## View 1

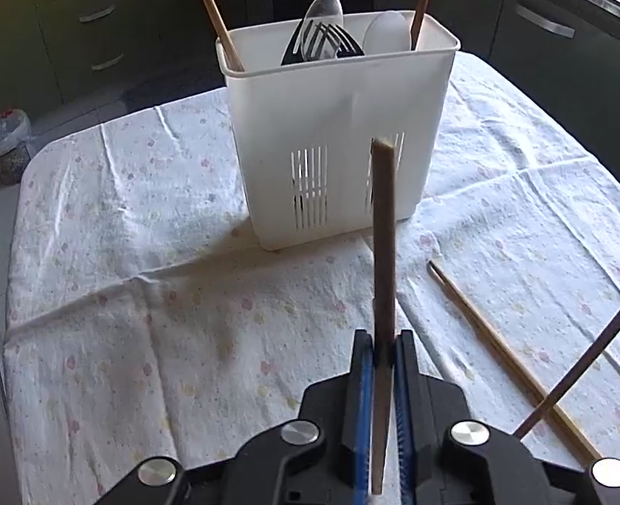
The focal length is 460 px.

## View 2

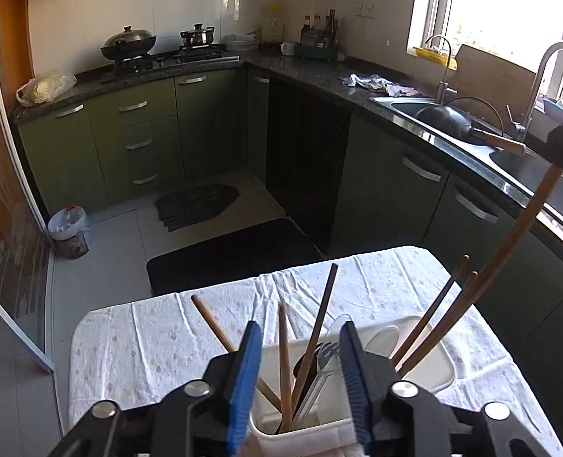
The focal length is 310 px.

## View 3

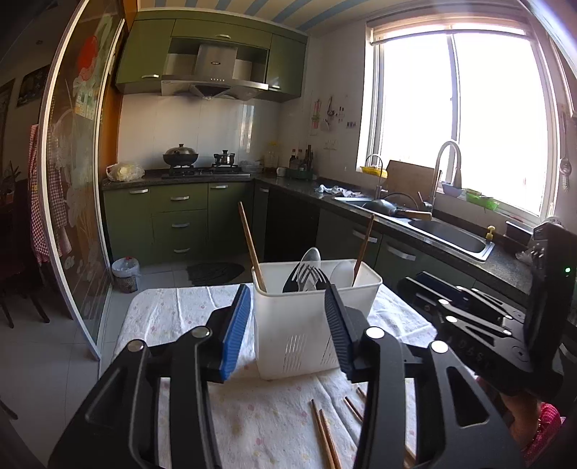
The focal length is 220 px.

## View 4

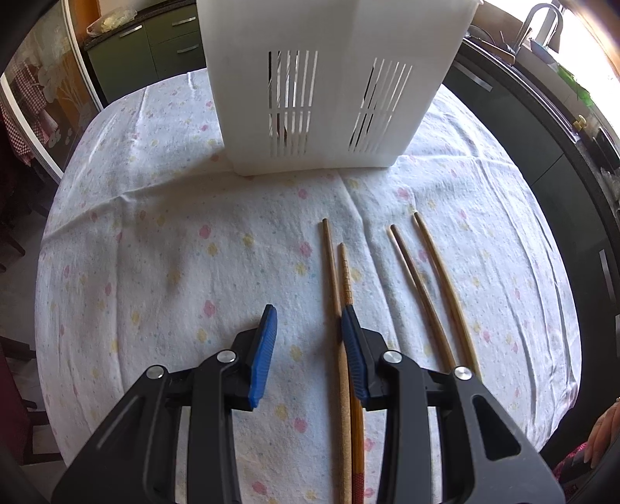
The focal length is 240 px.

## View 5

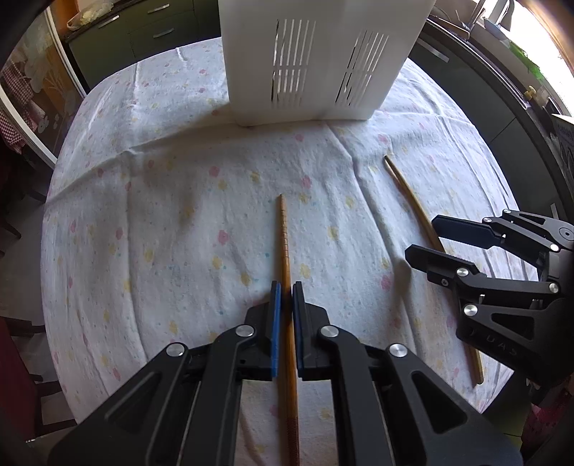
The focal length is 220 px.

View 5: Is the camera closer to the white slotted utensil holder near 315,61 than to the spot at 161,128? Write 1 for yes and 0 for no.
1
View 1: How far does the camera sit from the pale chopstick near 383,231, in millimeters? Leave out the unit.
115
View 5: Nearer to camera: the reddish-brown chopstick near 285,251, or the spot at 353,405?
spot at 353,405
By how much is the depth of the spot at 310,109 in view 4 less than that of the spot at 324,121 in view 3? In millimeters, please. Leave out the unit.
1646
